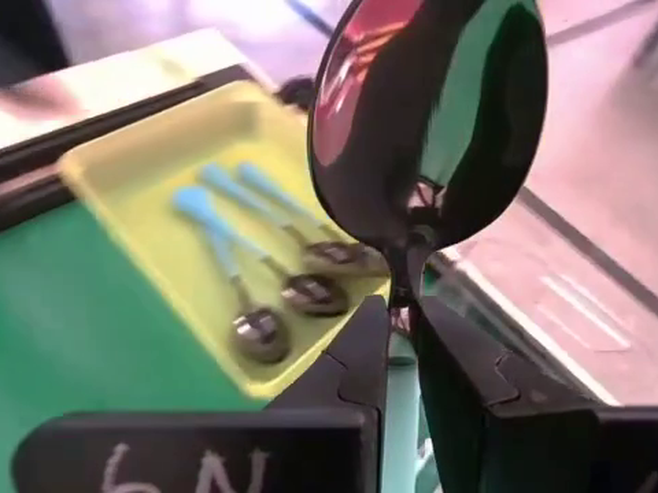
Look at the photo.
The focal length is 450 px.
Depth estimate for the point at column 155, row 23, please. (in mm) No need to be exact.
1995
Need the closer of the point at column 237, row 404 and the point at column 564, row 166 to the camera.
point at column 237, row 404
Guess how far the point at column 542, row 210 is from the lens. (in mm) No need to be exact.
1643
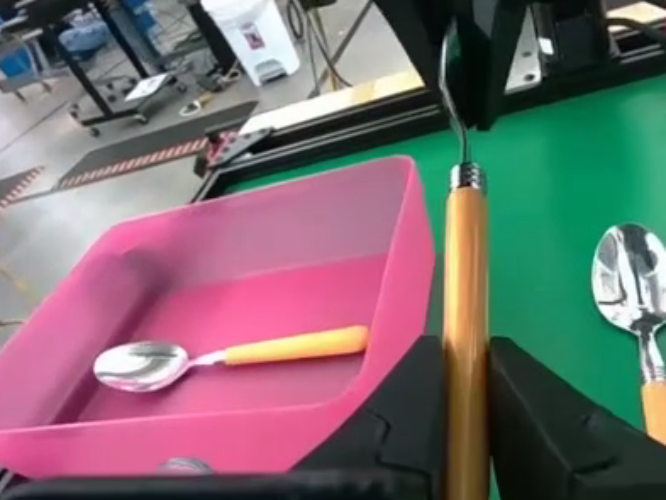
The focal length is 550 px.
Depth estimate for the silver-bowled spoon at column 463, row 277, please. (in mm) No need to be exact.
101
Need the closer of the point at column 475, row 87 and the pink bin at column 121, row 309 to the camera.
point at column 475, row 87
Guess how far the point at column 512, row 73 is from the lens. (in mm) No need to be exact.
464
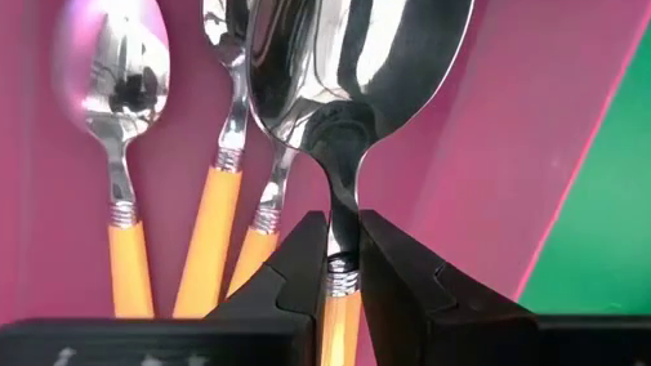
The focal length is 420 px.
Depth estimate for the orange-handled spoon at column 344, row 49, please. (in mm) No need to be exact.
92
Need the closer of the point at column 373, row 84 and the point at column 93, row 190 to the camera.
point at column 373, row 84
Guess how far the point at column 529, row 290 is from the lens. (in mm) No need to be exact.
223
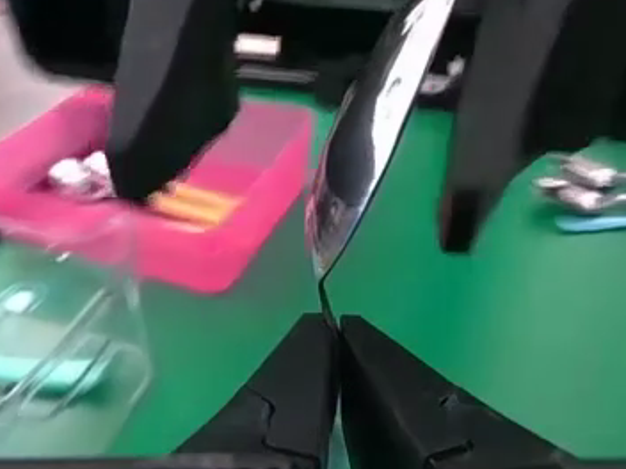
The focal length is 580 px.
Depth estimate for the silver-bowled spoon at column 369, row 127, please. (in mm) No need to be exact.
90
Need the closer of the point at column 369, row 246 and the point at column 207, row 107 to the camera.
point at column 207, row 107
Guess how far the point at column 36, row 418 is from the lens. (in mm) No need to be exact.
348
